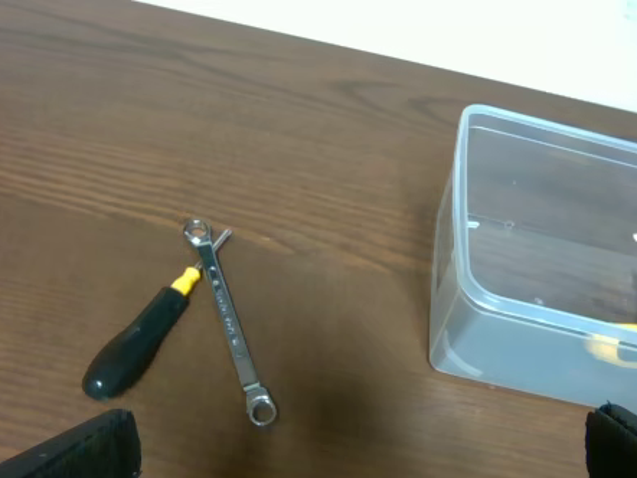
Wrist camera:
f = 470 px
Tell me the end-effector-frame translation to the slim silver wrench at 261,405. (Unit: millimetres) left: 61 mm, down: 125 mm and forward: 139 mm
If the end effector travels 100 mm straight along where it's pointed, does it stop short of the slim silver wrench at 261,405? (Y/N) Y
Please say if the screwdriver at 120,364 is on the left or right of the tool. left
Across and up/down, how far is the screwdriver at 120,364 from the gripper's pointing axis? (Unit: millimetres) left: 139 mm and down: 98 mm
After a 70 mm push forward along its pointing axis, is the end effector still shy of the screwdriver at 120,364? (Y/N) Y
